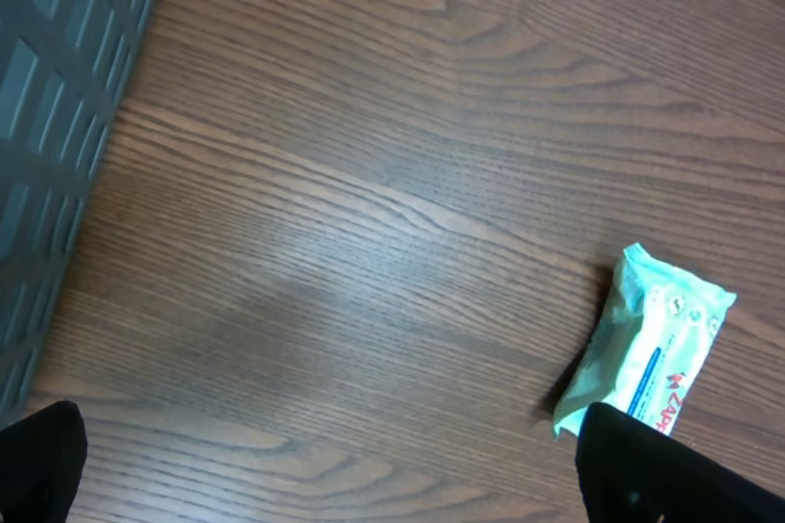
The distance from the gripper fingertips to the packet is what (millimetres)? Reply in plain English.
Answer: Something like 268 mm.
